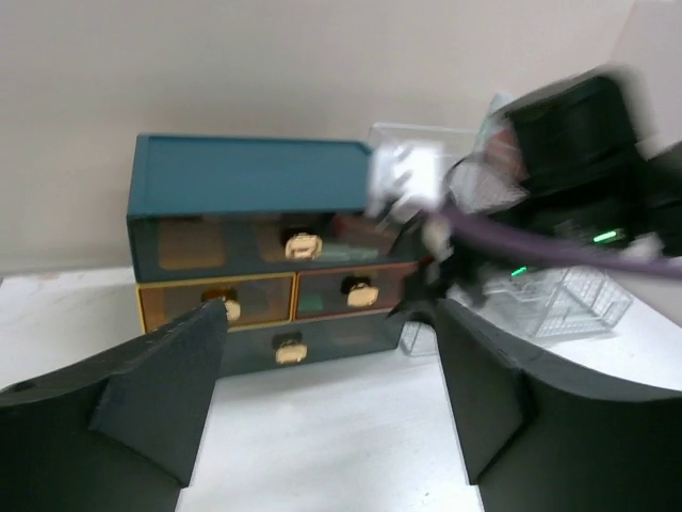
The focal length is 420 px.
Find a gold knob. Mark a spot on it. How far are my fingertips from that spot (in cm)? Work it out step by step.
Where the fingertips would meet: pixel (327, 307), depth ≈ 14.9 cm
Gold knob: pixel (292, 352), depth ≈ 51.0 cm
Ahead = object depth − fingertip depth = 51.0 − 14.9 = 36.1 cm
Right of the fingertips ≈ -5.7 cm
Down from the fingertips ≈ 9.4 cm
Total distance = √(ahead² + right² + down²) = √(36.1² + (-5.7)² + 9.4²) = 37.7 cm
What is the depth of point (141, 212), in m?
0.37
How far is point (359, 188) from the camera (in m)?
0.50
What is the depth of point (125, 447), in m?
0.08
